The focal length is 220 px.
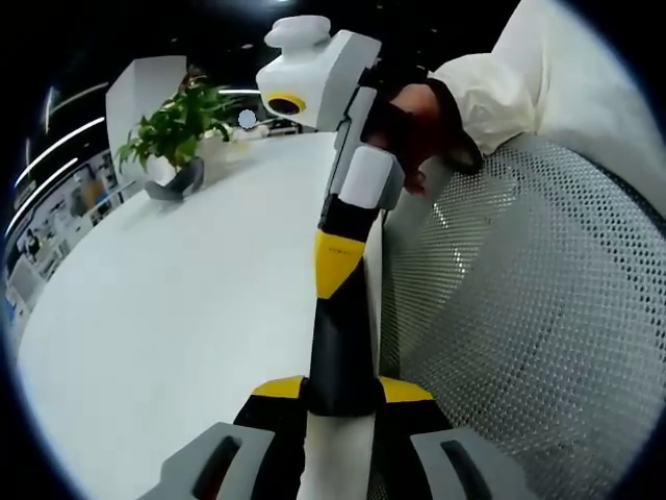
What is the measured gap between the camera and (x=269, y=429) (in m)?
0.058

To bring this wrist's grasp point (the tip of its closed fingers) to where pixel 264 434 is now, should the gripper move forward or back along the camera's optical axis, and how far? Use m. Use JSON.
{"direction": "back", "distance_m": 0.071}

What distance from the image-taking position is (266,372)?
0.126 meters

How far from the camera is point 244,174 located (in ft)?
1.604

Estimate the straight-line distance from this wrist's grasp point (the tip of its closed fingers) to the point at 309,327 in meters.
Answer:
0.038

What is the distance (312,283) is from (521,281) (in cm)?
16.0

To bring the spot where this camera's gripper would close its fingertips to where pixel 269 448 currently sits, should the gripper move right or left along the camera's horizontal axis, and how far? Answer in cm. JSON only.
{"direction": "left", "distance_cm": 2.1}

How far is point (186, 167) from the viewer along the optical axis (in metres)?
0.423

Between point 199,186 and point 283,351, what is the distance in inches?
20.05

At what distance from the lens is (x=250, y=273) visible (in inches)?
7.89

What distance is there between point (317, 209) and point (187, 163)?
0.435m

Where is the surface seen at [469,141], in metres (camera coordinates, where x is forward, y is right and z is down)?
(0.131, 0.098, -0.098)

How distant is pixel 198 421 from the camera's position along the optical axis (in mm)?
92

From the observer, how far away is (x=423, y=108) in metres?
0.108

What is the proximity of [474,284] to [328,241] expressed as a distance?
0.101 m

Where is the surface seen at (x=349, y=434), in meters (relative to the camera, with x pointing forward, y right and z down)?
(0.095, 0.003, 0.092)

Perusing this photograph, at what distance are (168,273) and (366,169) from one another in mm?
253

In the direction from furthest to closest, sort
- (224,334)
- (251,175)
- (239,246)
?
(251,175), (239,246), (224,334)

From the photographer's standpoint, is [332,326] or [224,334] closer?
[332,326]

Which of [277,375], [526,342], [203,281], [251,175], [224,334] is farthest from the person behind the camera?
[251,175]

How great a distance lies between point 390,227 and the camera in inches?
9.61

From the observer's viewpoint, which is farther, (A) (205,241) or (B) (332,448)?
(A) (205,241)

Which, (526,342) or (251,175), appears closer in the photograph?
(526,342)

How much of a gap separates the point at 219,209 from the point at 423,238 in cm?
32.6

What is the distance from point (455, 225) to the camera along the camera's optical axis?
16.2 cm

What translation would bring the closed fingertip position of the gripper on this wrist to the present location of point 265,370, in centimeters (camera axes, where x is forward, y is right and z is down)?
(0.3, -4.9, 1.8)

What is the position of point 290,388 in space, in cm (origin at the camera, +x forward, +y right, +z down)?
(8.7, -2.4, 5.5)
